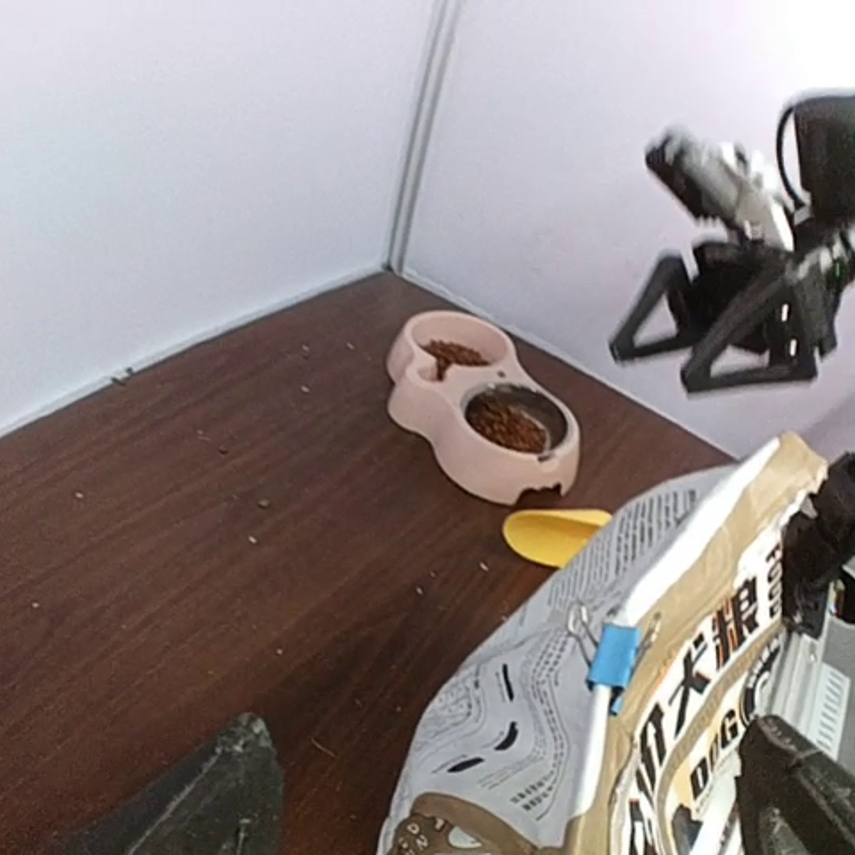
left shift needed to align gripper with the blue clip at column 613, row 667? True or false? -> false
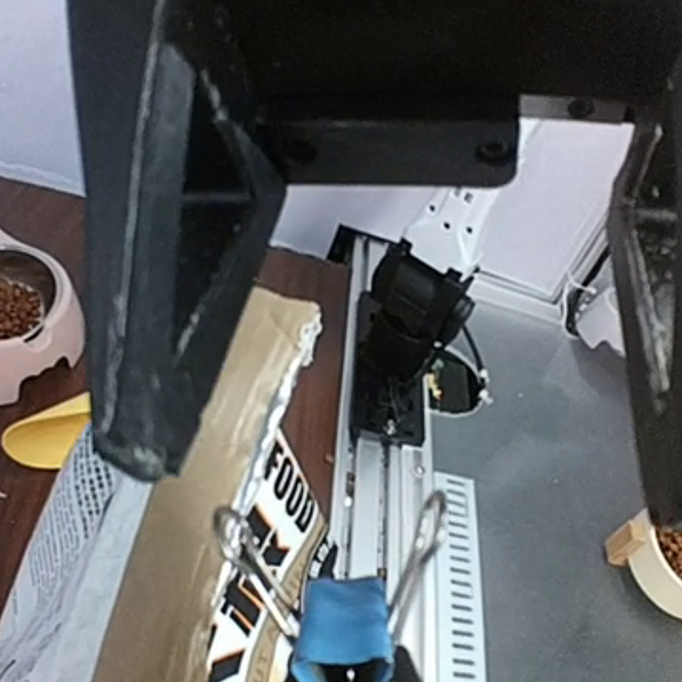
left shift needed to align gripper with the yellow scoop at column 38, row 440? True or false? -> true
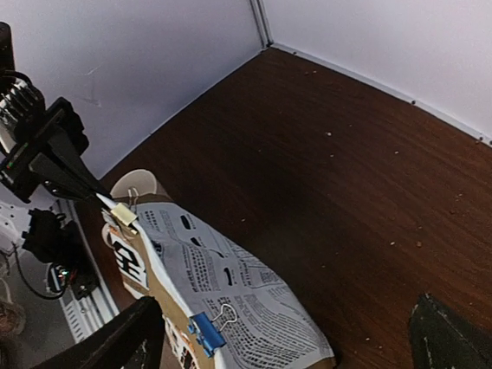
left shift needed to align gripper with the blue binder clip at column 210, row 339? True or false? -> true
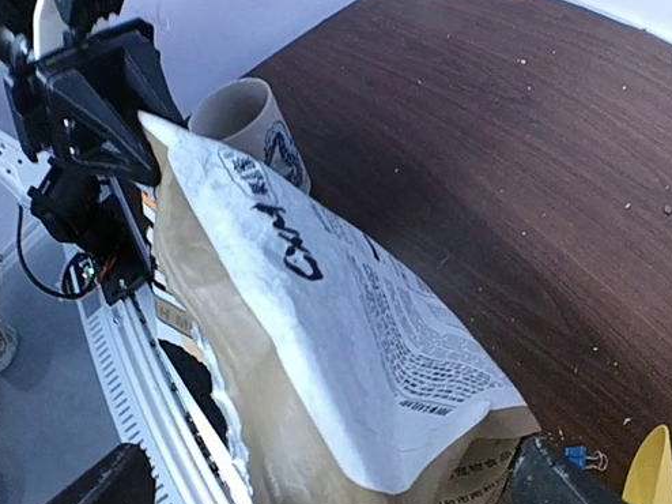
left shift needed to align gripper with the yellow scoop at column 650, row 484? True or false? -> false
